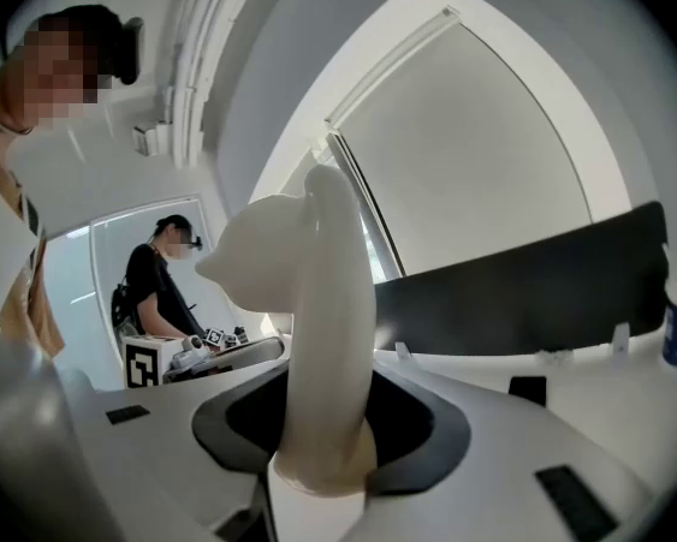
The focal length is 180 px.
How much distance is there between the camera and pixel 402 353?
0.52 metres

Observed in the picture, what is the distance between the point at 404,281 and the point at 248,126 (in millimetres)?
1354

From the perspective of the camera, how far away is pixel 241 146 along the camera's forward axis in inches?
42.44

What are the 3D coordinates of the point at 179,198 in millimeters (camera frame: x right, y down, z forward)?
(-1657, -748, 1440)

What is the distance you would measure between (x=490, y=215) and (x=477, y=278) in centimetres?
31.0

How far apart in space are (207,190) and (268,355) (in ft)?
7.25

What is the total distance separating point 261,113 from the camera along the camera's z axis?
31.49 inches

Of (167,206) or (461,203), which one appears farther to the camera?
(167,206)

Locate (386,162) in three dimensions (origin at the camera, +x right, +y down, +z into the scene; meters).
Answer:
(0.197, -0.436, 0.654)

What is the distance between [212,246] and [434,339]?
1945mm

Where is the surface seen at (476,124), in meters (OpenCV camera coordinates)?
(0.438, -0.455, 0.390)

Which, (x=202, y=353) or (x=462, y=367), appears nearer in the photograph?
(x=202, y=353)

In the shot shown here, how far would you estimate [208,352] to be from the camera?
189 millimetres

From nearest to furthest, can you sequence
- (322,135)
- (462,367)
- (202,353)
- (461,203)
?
(202,353) → (462,367) → (461,203) → (322,135)

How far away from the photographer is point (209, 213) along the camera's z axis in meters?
1.61

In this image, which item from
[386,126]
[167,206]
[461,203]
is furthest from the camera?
[167,206]

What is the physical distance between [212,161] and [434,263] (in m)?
2.50

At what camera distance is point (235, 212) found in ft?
4.95

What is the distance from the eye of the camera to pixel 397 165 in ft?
2.06

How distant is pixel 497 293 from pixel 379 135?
2.297ft

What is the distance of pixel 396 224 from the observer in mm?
720

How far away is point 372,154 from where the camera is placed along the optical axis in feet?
2.24

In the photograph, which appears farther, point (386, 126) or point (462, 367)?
point (386, 126)
